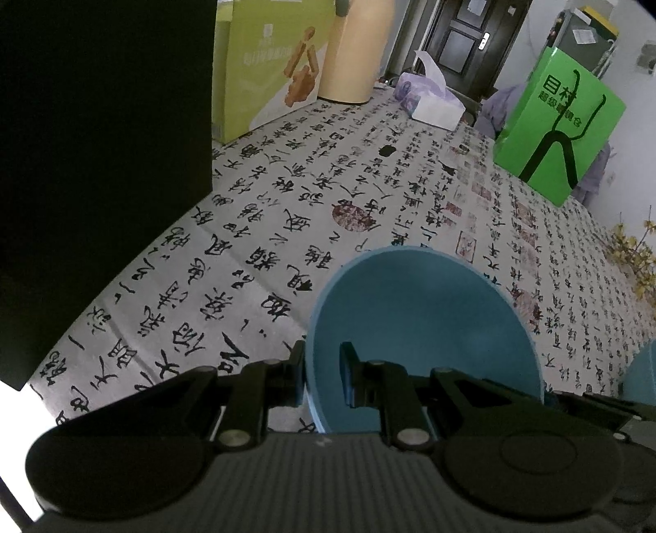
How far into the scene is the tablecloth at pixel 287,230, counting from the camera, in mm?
About 275 millimeters
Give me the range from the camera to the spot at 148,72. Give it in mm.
About 135 millimeters
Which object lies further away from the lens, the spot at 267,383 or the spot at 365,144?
The spot at 365,144
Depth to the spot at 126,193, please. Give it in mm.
About 180 millimeters
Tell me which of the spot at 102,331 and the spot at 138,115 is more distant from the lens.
The spot at 102,331
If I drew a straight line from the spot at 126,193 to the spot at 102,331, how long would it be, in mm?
About 102 millimeters
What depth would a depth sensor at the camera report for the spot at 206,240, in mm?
About 249 millimeters
